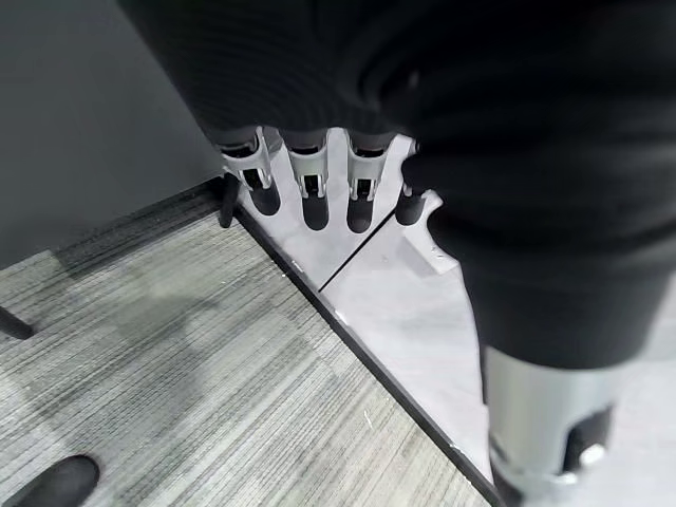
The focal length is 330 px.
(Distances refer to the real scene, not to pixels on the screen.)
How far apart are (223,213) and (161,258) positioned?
153 millimetres

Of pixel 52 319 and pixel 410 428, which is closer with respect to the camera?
pixel 52 319

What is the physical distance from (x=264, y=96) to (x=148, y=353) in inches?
23.08

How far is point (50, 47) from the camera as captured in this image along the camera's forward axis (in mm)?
179

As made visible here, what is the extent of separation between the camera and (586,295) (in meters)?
0.057

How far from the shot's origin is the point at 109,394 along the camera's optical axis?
0.500m

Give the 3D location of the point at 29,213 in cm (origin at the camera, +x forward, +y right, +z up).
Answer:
(26.6, -25.5, 4.7)

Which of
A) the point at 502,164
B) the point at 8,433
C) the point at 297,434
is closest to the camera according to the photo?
the point at 502,164

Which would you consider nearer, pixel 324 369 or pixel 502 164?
pixel 502 164

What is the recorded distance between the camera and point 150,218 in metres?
0.627

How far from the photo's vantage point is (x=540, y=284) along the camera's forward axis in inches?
2.30

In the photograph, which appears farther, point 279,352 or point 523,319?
point 279,352

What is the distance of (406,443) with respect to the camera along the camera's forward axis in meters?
0.705

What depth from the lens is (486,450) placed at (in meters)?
0.682

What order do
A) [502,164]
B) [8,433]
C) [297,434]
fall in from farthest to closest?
1. [297,434]
2. [8,433]
3. [502,164]

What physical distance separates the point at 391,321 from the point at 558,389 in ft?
1.958

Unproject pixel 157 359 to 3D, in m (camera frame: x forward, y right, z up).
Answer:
(0.546, -0.308, -0.143)

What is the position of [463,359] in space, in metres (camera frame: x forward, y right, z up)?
(0.580, 0.205, -0.153)

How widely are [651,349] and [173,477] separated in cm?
65.7

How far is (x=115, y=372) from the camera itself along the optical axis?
20.20 inches

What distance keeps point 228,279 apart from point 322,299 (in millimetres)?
205

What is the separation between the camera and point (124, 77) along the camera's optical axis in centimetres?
22.6

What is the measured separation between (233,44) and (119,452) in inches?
23.73
